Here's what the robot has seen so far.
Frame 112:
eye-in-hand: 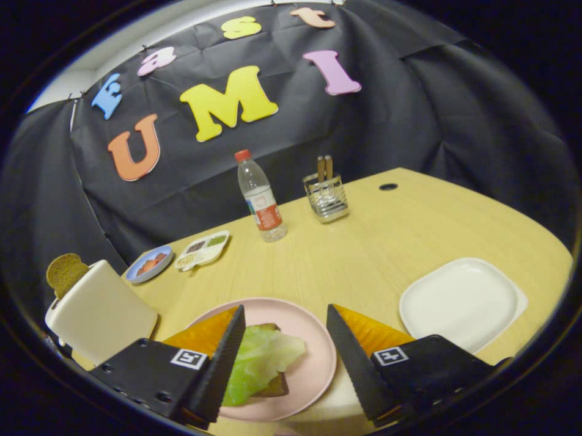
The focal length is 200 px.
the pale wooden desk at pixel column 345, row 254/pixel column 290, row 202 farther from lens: pixel column 290, row 202
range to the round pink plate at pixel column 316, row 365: 13.3 centimetres
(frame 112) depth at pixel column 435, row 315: 14.0 centimetres
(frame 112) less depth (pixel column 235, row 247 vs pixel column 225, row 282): pixel column 225, row 282
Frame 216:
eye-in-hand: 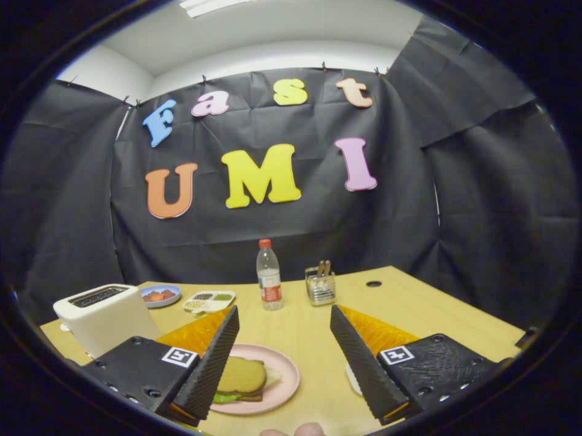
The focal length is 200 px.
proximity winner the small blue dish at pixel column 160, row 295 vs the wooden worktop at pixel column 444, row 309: the wooden worktop
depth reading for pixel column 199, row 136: 91.4 centimetres
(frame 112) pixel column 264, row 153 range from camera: 75.8 centimetres
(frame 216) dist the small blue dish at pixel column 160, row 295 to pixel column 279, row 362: 57.3 centimetres
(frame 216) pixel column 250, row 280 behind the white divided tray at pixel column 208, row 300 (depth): 33.7 centimetres
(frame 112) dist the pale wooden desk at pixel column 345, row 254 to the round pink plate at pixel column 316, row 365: 22.4 centimetres
